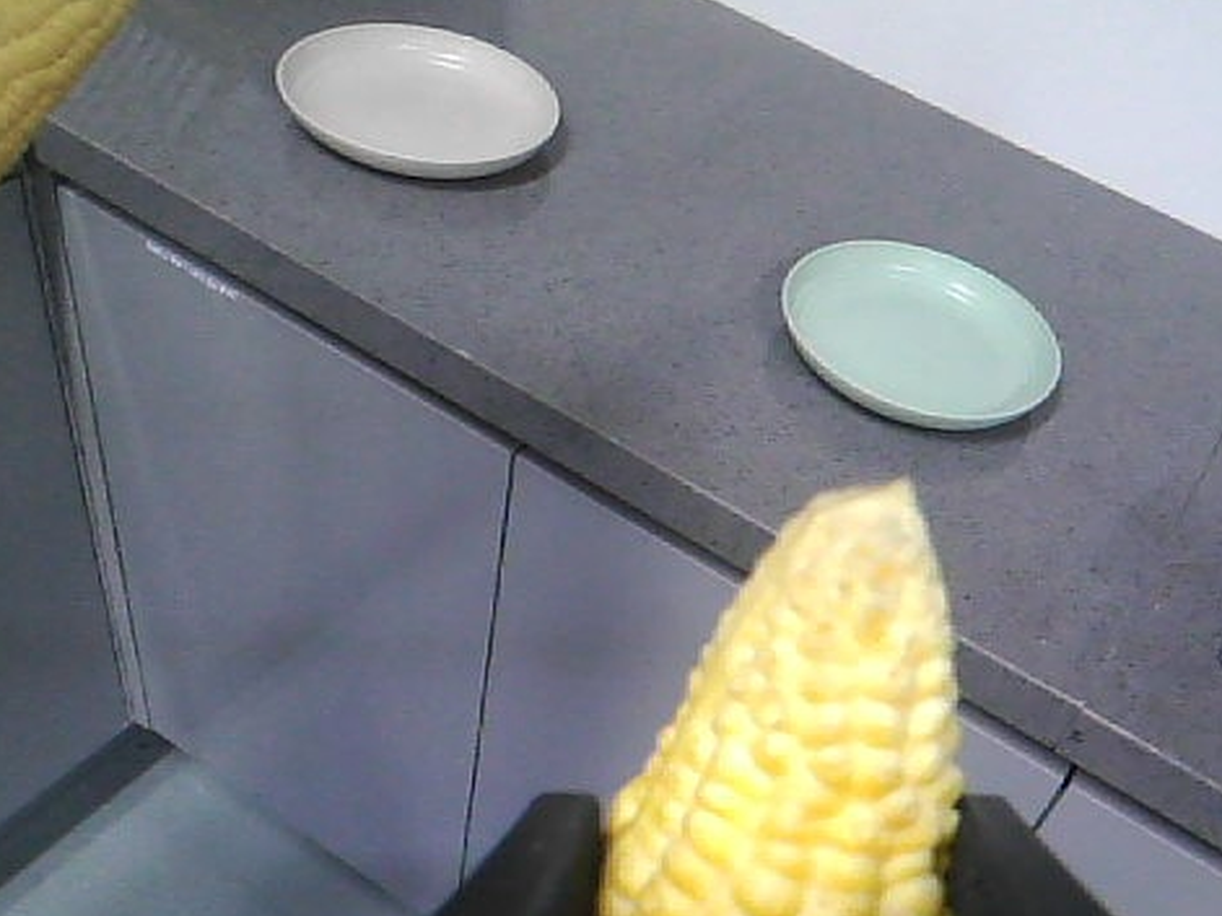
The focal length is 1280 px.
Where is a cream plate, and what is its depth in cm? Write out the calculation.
Location: (421, 102)
Opposite edges: (275, 72), (555, 128)
Span in pixels = sqrt((555 - 275)^2 + (128 - 72)^2) = 286 px
Physical span: about 19.5 cm
Depth = focal length * physical span / span in pixels = 1280 * 19.5 / 286 = 87.3 cm
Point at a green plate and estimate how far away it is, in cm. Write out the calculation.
Location: (911, 330)
Opposite edges: (785, 291), (1055, 381)
Span in pixels = sqrt((1055 - 785)^2 + (381 - 291)^2) = 285 px
Physical span: about 19.4 cm
Depth = focal length * physical span / span in pixels = 1280 * 19.4 / 285 = 87.1 cm
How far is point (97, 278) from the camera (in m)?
0.94
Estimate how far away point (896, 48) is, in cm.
117.0
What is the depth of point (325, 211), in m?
0.85
